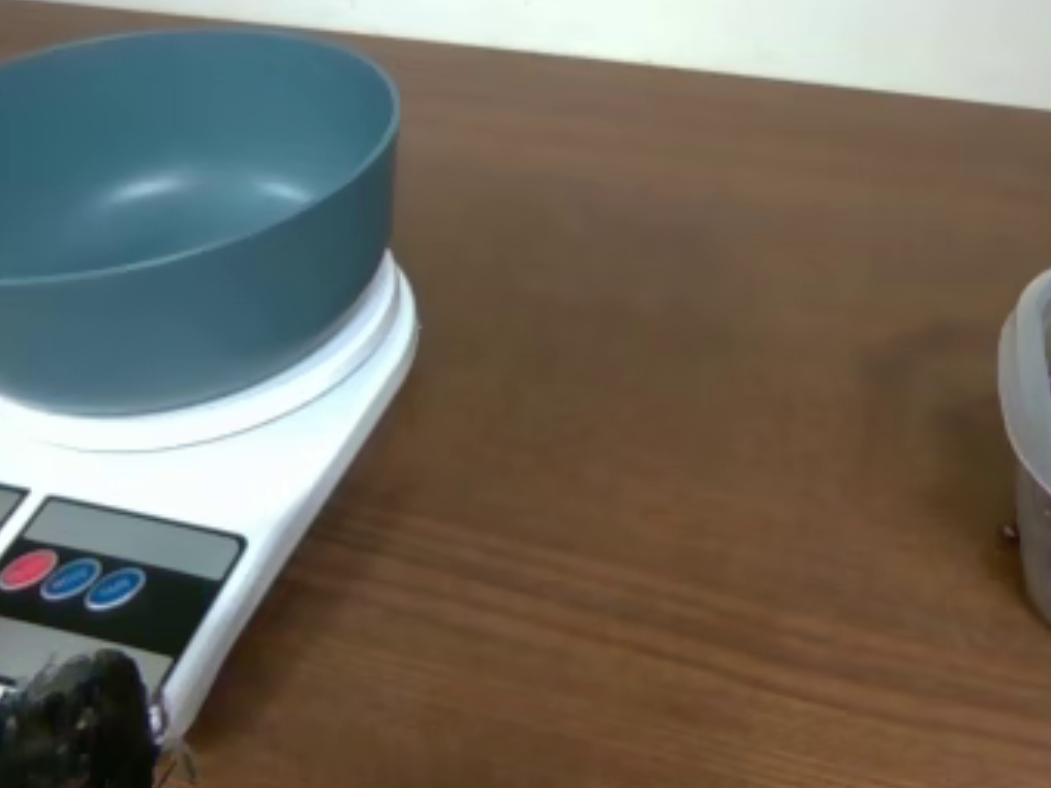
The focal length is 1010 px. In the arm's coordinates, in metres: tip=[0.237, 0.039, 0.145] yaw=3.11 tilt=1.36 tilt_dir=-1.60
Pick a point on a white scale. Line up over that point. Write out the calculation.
White scale: pixel (1, 528)
Spot straight below the gripper: below the picture
Error right in the picture ~ -0.187 m
Error up in the picture ~ 0.143 m
Picture right, in the arm's axes = (cos(yaw), sin(yaw)) = (cos(3.11), sin(3.11)) = (-1.000, 0.032)
Picture up, in the arm's axes = (-sin(yaw), cos(yaw)) = (-0.032, -1.000)
Move = error right * picture right + error up * picture up = -0.187 * (-1.000, 0.032) + 0.143 * (-0.032, -1.000) = (0.182, -0.149) m
Target = tip + move = (0.237, 0.039) + (0.182, -0.149) = (0.419, -0.110) m
Length of the move = sqrt(0.182**2 + (-0.149)**2) = 0.235 m
Lined up before moving (within 0.02 m)? 0.235 >= 0.02, so no
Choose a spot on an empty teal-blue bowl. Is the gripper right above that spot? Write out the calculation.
Empty teal-blue bowl: pixel (113, 206)
Spot straight below the gripper: below the picture
Error right in the picture ~ -0.202 m
Error up in the picture ~ 0.279 m
Picture right, in the arm's axes = (cos(yaw), sin(yaw)) = (cos(3.11), sin(3.11)) = (-1.000, 0.032)
Picture up, in the arm's axes = (-sin(yaw), cos(yaw)) = (-0.032, -1.000)
Move = error right * picture right + error up * picture up = -0.202 * (-1.000, 0.032) + 0.279 * (-0.032, -1.000) = (0.193, -0.285) m
Target = tip + move = (0.237, 0.039) + (0.193, -0.285) = (0.430, -0.246) m
Length of the move = sqrt(0.193**2 + (-0.285)**2) = 0.344 m
Lined up (within 0.02 m)? 0.344 >= 0.02, so no
